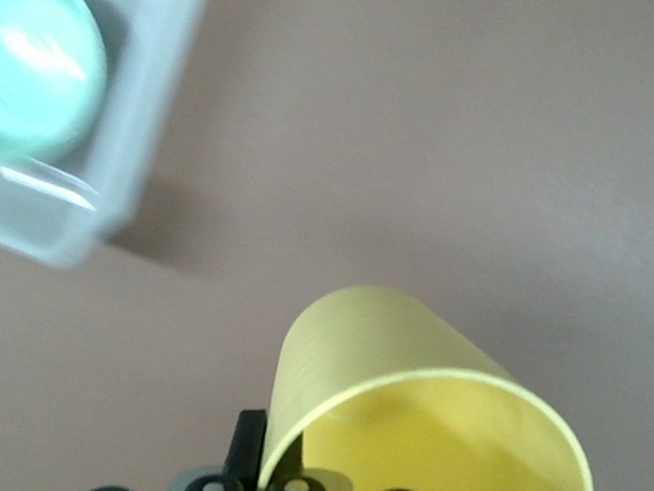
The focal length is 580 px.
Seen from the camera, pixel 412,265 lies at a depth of 37.7 centimeters.
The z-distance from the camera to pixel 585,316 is 38.6 centimeters.
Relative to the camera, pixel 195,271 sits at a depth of 37.4 centimeters.
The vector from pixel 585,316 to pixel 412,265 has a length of 12.0 centimeters.
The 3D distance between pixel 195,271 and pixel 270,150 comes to 9.2 centimeters.
